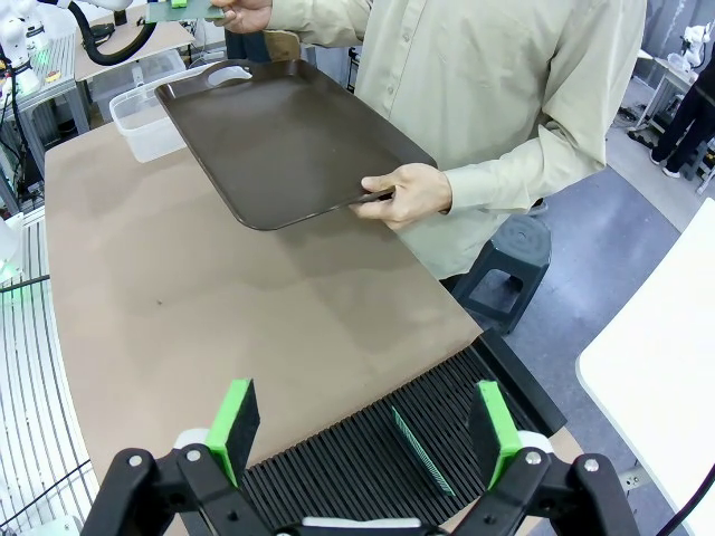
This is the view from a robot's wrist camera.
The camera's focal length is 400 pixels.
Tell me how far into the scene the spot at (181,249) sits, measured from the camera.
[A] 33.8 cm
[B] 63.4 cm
[B]
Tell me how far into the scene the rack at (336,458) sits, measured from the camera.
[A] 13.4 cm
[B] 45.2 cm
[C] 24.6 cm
[B]
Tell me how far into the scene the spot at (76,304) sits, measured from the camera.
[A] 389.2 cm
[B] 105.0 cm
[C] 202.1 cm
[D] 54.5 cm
[D]
